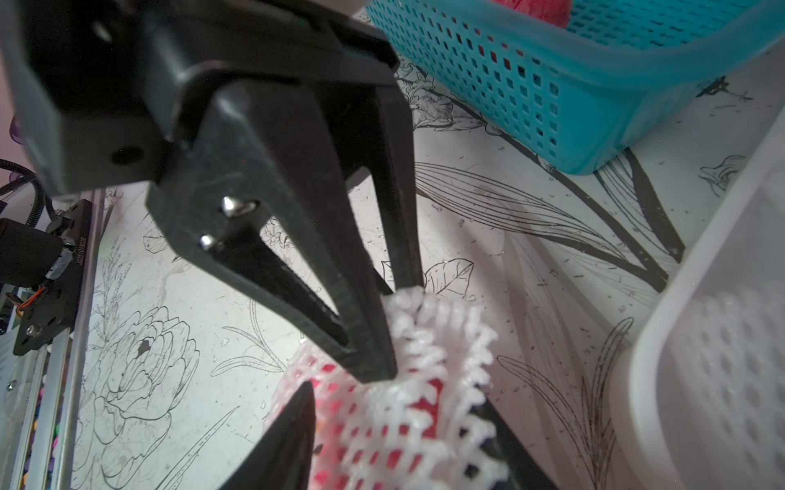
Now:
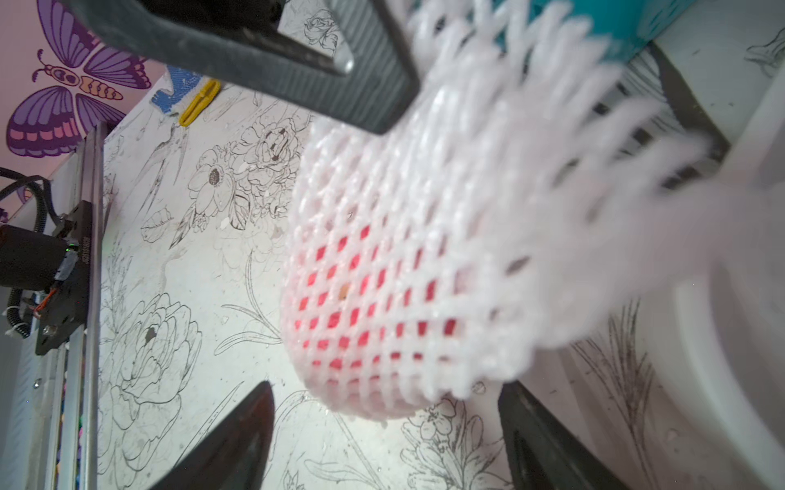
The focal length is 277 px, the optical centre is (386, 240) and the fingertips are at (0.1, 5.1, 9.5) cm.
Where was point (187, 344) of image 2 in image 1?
[183, 362]
